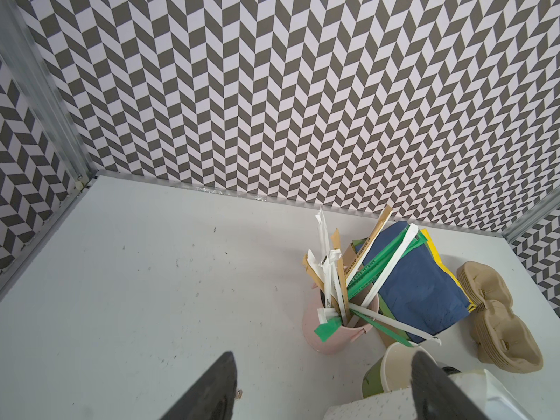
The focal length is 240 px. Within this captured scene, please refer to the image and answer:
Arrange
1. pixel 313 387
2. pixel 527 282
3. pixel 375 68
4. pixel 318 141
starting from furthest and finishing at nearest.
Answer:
pixel 527 282 > pixel 318 141 > pixel 375 68 > pixel 313 387

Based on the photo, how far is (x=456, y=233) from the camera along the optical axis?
2.123ft

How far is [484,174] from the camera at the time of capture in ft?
1.79

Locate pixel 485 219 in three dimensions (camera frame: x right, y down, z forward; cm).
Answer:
(64.3, 2.7, 65.1)

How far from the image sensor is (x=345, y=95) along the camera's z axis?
1.452 feet

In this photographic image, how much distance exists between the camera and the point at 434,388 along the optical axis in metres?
0.06

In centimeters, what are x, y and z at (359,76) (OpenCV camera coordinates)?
(14.7, -22.3, 42.0)

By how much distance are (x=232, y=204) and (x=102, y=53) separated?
0.30 m

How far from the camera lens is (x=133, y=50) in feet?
1.38

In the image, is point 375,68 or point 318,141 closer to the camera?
point 375,68

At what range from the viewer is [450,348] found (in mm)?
410

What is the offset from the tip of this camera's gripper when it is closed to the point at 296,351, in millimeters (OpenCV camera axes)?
(15, 163, 283)

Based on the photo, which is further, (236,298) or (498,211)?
(498,211)

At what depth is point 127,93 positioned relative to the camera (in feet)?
1.53

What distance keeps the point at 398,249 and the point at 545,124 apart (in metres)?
0.51

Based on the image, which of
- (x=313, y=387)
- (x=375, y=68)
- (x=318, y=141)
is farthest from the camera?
(x=318, y=141)

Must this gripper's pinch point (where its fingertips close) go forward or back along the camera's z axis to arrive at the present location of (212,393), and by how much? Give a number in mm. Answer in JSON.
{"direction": "back", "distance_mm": 19}

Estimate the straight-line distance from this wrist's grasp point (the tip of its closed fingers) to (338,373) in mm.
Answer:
342

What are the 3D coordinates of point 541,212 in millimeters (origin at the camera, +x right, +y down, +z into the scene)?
(800, 4, 611)

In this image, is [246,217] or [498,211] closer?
[246,217]

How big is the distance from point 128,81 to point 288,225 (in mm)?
374

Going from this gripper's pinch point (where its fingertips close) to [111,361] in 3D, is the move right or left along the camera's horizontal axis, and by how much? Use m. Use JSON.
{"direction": "left", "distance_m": 0.239}

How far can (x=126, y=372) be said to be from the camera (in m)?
0.34

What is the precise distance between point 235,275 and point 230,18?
0.39 metres

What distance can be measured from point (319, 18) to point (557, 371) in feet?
2.65

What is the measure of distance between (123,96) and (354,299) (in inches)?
20.30

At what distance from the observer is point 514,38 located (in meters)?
0.36
